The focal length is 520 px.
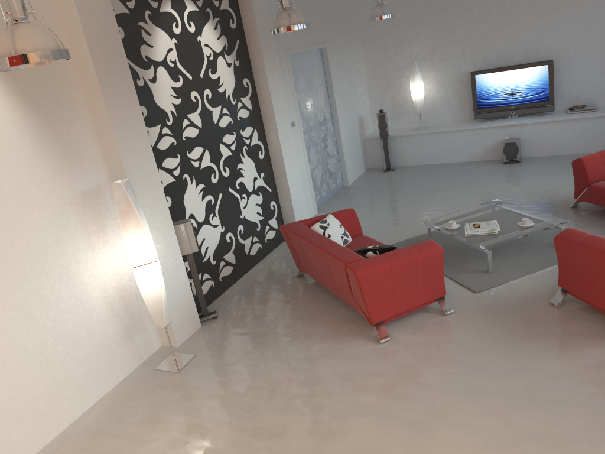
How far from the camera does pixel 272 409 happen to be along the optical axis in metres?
4.02

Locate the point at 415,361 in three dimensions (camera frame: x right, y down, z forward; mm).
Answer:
(919, 1092, 4255)

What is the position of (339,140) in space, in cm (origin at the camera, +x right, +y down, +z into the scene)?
(66, -156, 943)

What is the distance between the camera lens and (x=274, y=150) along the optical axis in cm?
715

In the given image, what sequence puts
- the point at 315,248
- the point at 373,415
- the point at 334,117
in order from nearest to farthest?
the point at 373,415, the point at 315,248, the point at 334,117

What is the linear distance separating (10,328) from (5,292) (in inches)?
10.7

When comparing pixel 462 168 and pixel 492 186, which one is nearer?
pixel 492 186

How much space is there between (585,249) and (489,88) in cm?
605

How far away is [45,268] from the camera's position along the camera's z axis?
413 centimetres

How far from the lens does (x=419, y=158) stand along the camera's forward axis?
1013cm

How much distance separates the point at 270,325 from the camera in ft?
17.3

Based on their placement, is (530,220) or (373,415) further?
(530,220)

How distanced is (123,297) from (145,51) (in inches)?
93.7

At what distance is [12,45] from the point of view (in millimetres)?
2521

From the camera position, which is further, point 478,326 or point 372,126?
point 372,126

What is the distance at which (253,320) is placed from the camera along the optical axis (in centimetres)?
544

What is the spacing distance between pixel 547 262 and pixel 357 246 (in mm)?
1972

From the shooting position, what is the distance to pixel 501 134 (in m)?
9.33

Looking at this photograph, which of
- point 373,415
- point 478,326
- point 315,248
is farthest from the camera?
point 315,248

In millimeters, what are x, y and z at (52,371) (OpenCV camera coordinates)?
(-1991, 1150, 4170)

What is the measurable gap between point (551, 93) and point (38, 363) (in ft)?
28.8

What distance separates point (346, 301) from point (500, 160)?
572 cm

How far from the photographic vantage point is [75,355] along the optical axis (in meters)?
4.36
